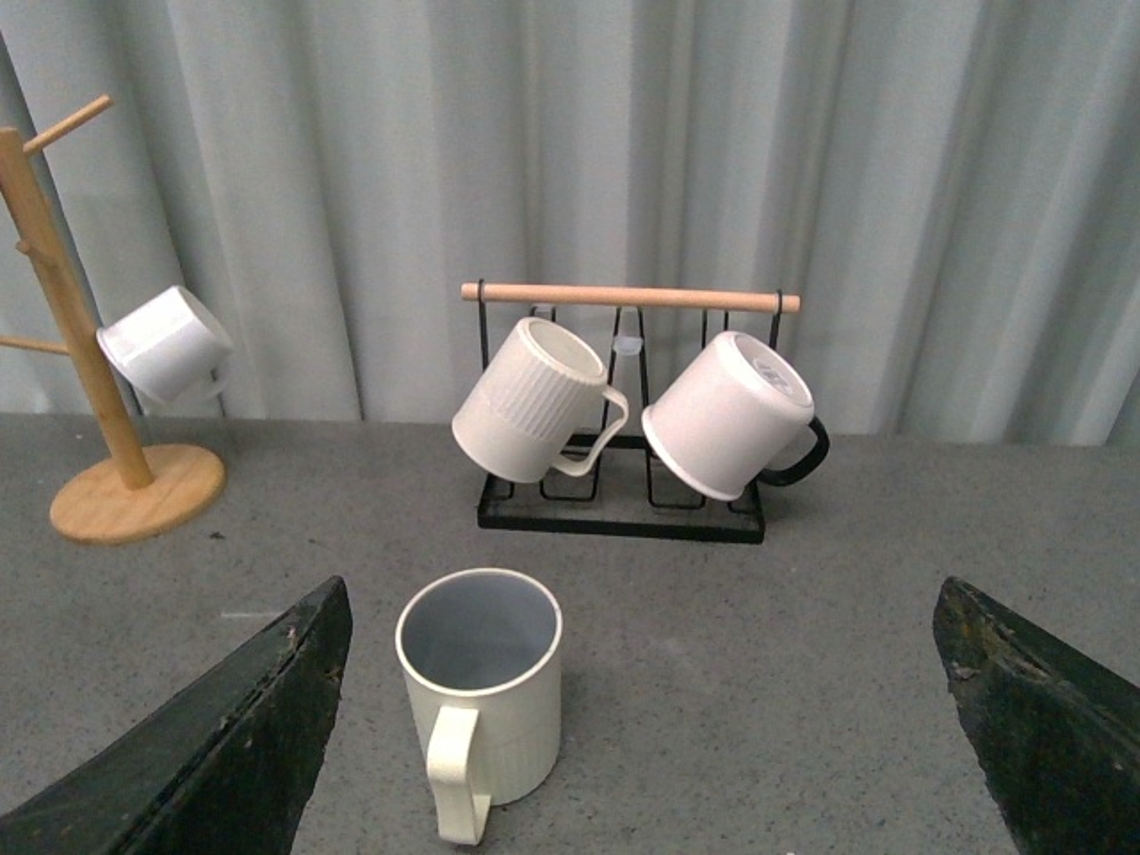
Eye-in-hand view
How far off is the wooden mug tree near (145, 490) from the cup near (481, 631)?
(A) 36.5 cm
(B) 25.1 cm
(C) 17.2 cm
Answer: (A) 36.5 cm
